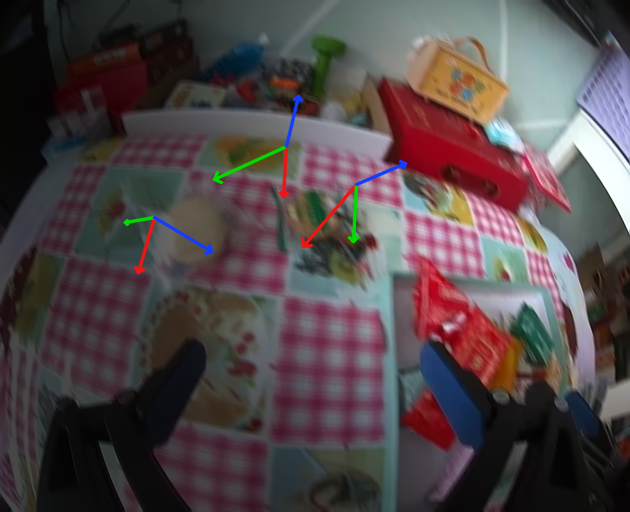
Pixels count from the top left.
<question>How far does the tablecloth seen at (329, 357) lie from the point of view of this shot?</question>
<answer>20.2 cm</answer>
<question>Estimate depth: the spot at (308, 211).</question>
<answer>24.1 cm</answer>
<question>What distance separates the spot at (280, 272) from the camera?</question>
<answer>23.0 cm</answer>
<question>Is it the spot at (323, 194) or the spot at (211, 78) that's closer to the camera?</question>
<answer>the spot at (323, 194)</answer>
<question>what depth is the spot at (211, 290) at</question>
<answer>20.9 cm</answer>
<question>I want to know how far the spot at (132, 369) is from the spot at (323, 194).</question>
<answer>24.1 cm</answer>
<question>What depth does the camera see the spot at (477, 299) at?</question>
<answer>25.8 cm</answer>
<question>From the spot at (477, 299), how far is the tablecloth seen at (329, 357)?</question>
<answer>19.3 cm</answer>
